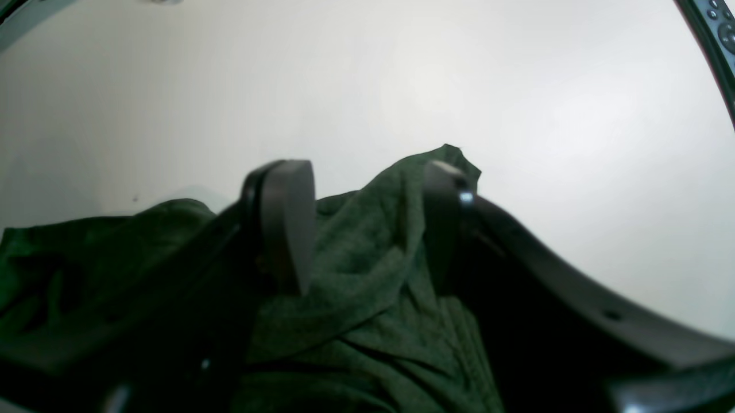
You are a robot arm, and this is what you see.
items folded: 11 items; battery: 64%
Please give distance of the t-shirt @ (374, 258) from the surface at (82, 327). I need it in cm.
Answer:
Close to 16.8 cm.
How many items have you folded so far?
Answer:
I've folded 11 items so far.
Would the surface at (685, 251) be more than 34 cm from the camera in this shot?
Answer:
no
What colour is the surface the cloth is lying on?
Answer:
White or pale grey.
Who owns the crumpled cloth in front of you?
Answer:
Can't tell from a photo.
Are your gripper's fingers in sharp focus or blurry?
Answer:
They're blurry.
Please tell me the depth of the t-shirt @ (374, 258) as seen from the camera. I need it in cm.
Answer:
It's 21.0 cm away.
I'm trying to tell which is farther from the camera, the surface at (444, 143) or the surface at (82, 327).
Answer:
Looks like the surface at (444, 143).
